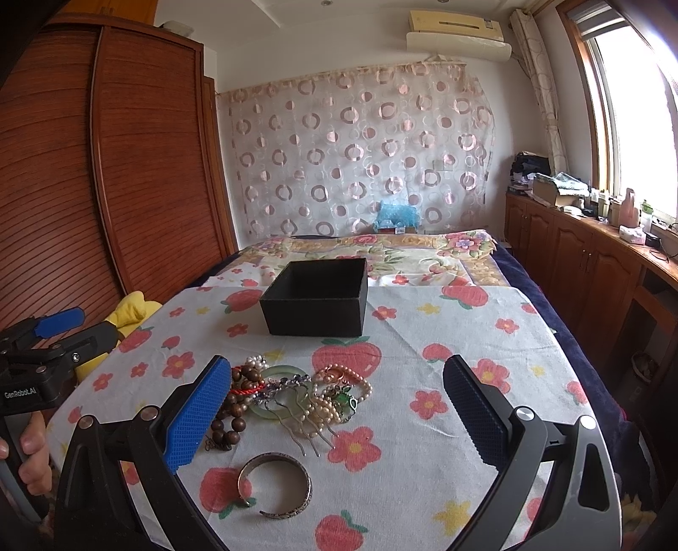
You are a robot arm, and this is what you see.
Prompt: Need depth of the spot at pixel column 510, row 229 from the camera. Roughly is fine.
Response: 1.8 metres

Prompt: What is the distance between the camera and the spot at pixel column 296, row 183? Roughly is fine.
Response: 2.1 metres

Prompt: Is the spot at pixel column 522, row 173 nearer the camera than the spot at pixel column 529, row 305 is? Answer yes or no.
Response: no

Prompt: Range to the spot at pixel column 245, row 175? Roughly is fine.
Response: 2.1 metres

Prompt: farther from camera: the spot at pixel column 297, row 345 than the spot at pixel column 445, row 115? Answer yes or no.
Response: no

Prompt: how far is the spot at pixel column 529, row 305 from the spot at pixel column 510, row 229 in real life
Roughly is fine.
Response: 2.0 metres

